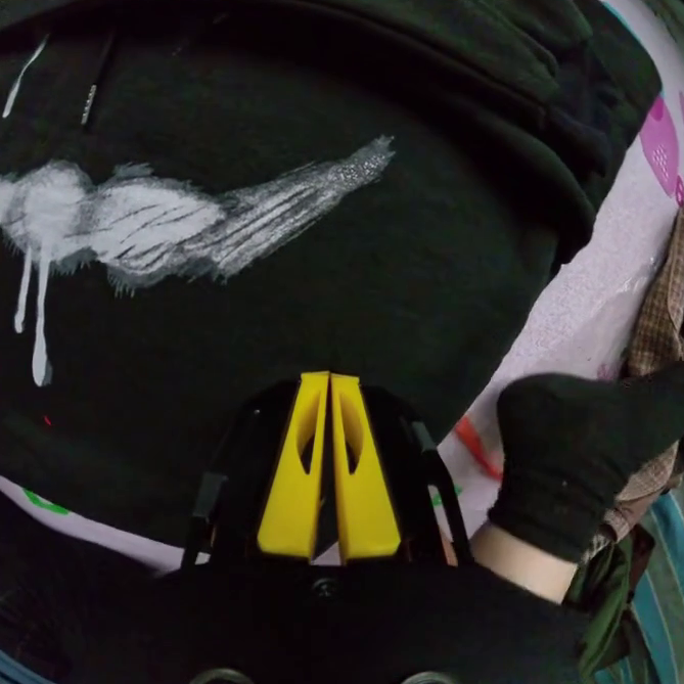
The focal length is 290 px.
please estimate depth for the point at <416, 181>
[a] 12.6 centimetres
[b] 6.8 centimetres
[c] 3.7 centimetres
[a] 12.6 centimetres
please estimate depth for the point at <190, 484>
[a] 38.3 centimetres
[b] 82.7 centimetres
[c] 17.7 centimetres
[c] 17.7 centimetres
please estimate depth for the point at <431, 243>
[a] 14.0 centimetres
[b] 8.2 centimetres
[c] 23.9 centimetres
[a] 14.0 centimetres
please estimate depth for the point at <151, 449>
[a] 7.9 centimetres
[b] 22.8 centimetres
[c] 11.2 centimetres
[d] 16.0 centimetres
[d] 16.0 centimetres
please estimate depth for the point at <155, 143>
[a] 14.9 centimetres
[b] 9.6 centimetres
[b] 9.6 centimetres
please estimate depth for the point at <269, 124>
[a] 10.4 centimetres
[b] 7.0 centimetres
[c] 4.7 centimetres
[a] 10.4 centimetres
